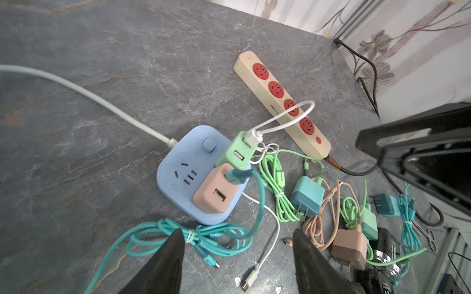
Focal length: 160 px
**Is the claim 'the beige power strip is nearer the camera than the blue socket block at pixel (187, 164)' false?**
yes

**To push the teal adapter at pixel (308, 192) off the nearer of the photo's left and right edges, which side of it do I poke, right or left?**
left

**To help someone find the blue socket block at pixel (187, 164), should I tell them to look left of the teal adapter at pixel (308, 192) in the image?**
yes

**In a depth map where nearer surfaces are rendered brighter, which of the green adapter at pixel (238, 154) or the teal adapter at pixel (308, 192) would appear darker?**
the teal adapter

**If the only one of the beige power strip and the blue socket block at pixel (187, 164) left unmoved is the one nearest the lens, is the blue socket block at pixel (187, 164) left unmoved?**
yes

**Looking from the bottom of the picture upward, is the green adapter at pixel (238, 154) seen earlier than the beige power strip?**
yes

